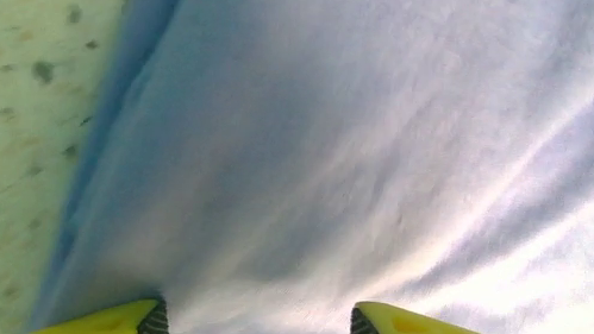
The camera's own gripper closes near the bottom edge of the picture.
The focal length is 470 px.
Measured along the approach axis, the fingertips are short of the flat cloth near (x=369, y=108) by 1.6 inches.
The flat cloth near (x=369, y=108) is positioned to the gripper's right.
In end-effector coordinates, the vertical delta from the gripper's pointing axis to the flat cloth near (x=369, y=108) is 1.2 inches up.
